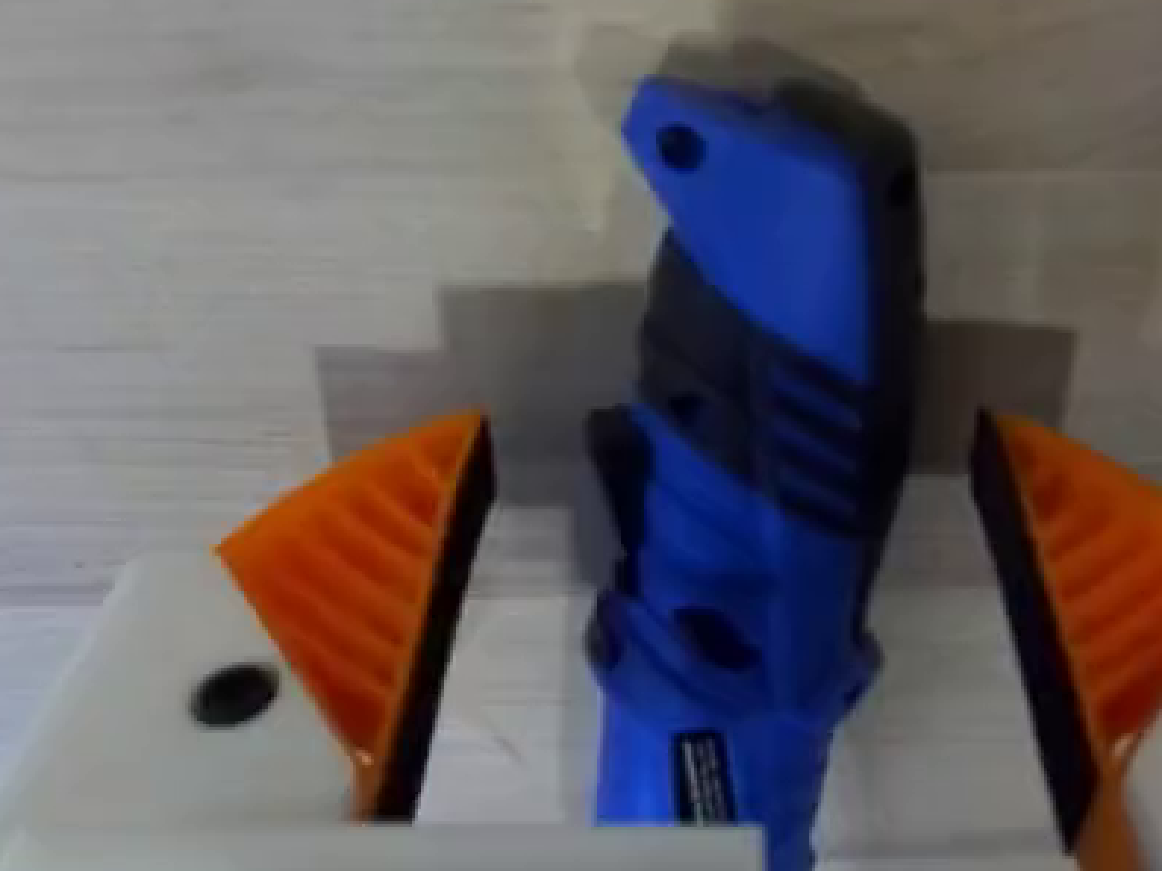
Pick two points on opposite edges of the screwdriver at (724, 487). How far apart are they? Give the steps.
Actual size: about 5.6 cm
Edges: (596, 473), (897, 508)
Size in the image = sqrt((897 - 596)^2 + (508 - 473)^2) = 303 px
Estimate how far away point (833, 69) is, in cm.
17.9
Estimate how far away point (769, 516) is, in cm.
17.6
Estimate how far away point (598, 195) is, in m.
0.188
